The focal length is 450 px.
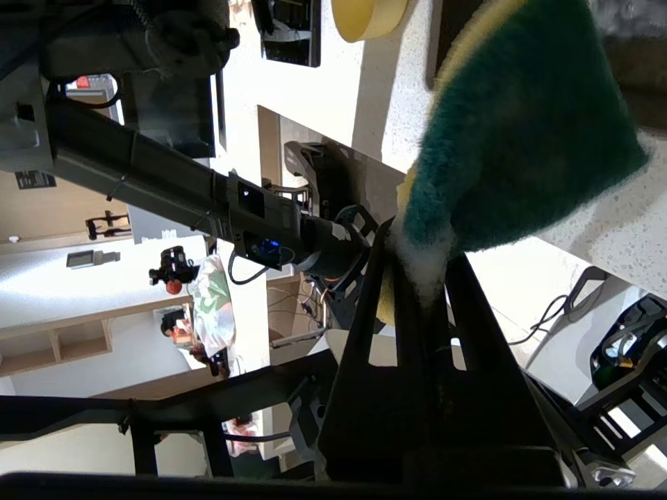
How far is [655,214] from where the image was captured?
0.887 feet

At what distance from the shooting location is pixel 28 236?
3.175m

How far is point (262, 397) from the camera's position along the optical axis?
0.334 meters

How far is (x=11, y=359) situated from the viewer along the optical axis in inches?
188.51

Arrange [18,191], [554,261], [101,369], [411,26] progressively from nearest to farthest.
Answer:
[411,26]
[554,261]
[18,191]
[101,369]

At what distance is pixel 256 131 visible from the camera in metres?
1.242

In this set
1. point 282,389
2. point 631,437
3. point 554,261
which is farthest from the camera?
point 554,261

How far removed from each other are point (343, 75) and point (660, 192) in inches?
19.12

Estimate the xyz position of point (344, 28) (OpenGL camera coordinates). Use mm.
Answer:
(15, 270, -541)

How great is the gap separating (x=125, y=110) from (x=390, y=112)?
3.345 feet

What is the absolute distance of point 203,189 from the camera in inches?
20.32

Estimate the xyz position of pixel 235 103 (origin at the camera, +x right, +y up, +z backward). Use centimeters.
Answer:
(-28.2, 42.7, -132.6)

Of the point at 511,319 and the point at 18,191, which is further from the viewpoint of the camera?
the point at 18,191

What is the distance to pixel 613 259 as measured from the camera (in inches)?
11.92

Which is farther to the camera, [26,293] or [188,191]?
[26,293]

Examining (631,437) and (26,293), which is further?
(26,293)

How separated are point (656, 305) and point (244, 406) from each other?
35.57 inches

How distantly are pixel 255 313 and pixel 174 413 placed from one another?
1.284 meters

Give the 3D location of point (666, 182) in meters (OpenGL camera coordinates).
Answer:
(0.209, 0.043, -0.261)

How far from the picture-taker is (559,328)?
1077 millimetres

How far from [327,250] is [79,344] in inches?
207.91

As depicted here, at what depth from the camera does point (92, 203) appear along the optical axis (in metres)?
3.285

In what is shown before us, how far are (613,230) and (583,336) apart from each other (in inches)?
33.44
